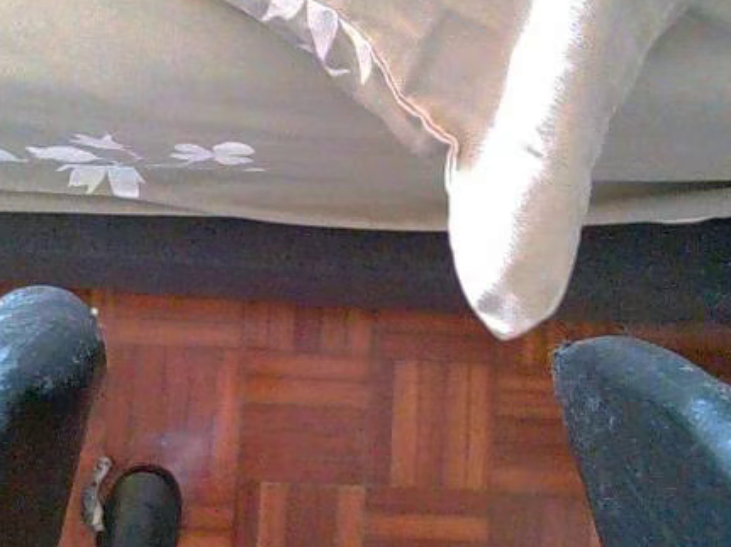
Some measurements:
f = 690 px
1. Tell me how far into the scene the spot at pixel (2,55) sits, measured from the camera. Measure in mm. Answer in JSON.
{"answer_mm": 270}
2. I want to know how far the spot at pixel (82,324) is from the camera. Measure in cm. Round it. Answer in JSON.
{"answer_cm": 9}
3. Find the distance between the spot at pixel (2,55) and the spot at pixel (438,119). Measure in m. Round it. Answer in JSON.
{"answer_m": 0.19}
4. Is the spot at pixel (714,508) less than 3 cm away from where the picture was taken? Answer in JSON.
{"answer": false}
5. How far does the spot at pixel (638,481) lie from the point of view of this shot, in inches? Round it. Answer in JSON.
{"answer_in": 3}
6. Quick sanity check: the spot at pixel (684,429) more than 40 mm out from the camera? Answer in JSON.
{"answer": true}
